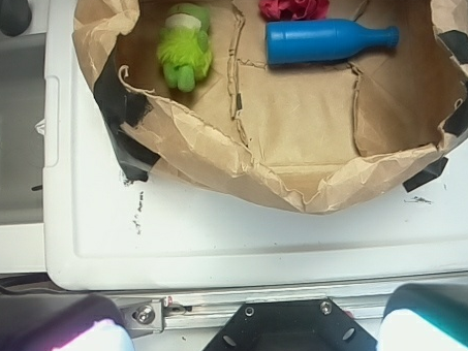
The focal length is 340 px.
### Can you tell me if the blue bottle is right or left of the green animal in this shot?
right

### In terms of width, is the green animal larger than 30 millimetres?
yes

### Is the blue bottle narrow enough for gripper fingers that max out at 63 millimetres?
yes

